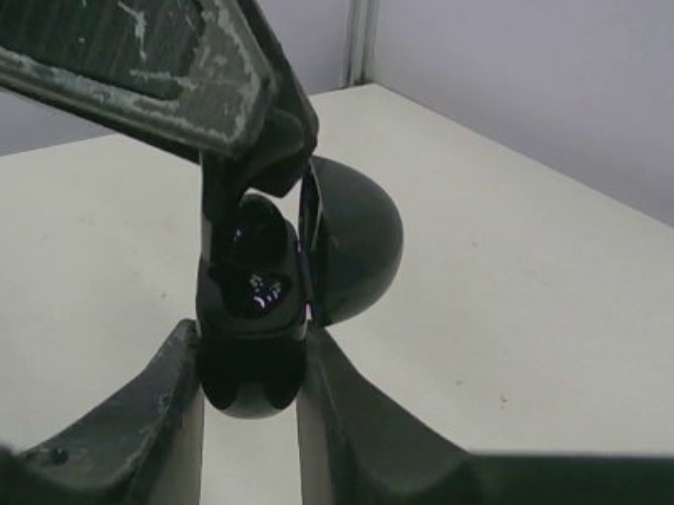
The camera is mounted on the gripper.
<question>Which one is less deep in the scene, the surface at (149, 139) or the surface at (447, 244)?</question>
<answer>The surface at (149, 139).</answer>
<question>How much distance separates the camera from the surface at (520, 179)?</question>
<answer>66.2 cm.</answer>
<question>What's the as-the-crow-flies distance from the surface at (382, 52) to the surface at (149, 139)?</question>
<answer>81.5 cm.</answer>
<question>am i right that the surface at (270, 372) is further from camera than the surface at (382, 52)
(yes/no)</question>
<answer>No.</answer>
<question>Camera-to-surface at (101, 271) range?</question>
<answer>47.2 cm.</answer>
<question>How far do you reckon the surface at (101, 271) is from the surface at (520, 179)?</question>
<answer>41.2 cm.</answer>
